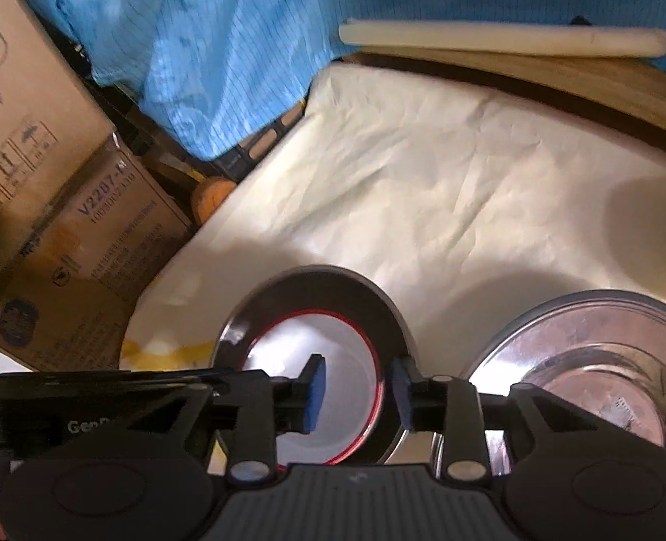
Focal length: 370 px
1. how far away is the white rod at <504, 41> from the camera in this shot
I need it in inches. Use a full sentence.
The camera is separated from the white rod at <504, 41> by 7.0 inches.
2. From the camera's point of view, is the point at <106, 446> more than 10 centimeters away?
No.
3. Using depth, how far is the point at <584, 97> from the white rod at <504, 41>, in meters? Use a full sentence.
Measured in 3D, the distance from the point at <584, 97> to the white rod at <504, 41> is 0.065 meters.
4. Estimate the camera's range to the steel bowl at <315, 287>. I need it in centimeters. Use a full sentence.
The distance between the lens and the steel bowl at <315, 287> is 18.1 centimeters.
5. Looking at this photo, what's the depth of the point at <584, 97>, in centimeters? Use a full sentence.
Relative to the camera, the point at <584, 97> sits at a depth of 18.1 centimeters.
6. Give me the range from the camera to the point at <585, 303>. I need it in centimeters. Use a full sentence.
From the lens, the point at <585, 303> is about 14.7 centimeters away.
